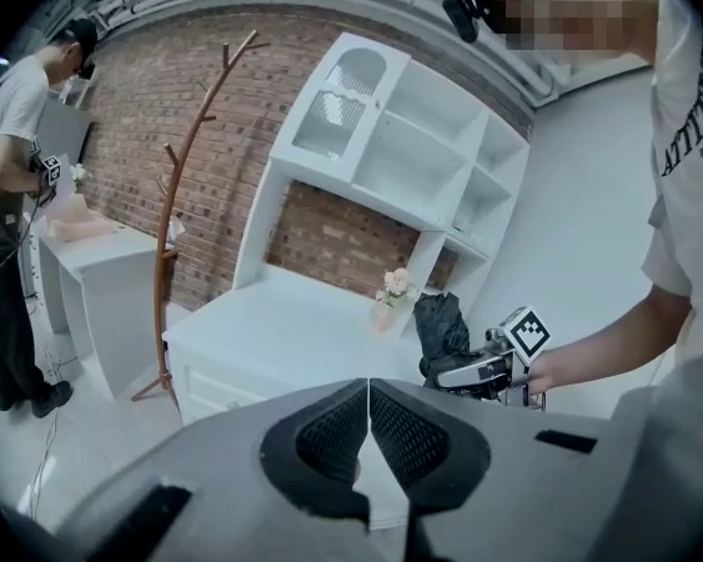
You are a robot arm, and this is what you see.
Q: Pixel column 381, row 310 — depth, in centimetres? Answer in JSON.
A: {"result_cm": 81.0}
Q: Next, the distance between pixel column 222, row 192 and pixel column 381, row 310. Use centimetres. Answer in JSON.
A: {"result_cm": 100.4}
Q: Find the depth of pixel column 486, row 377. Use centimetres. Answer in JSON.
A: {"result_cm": 21.1}
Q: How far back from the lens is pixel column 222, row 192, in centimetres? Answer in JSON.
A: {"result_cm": 85.1}
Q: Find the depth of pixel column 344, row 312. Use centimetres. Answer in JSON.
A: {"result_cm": 87.2}
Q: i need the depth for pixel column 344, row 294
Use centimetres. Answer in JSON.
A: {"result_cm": 95.4}
